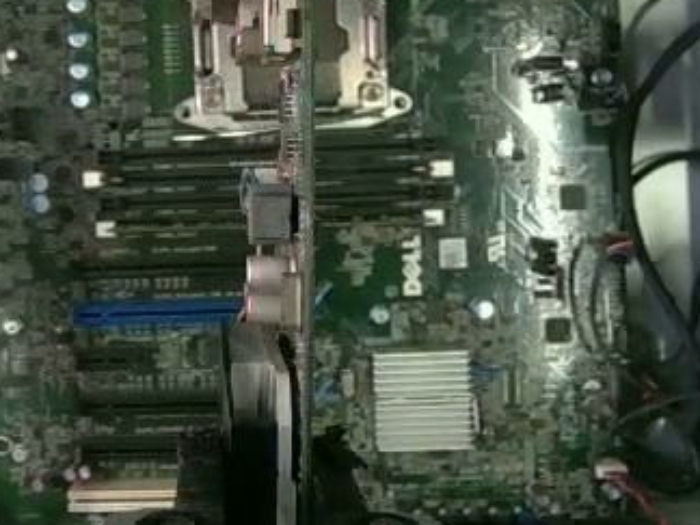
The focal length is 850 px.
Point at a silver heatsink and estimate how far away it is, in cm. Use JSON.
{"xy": [422, 396], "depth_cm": 37.0}
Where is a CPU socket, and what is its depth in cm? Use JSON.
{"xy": [206, 39], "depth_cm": 37.0}
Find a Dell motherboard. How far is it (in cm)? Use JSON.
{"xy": [491, 169], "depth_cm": 36.9}
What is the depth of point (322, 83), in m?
0.37
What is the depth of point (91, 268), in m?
0.38
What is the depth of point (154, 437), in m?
0.38
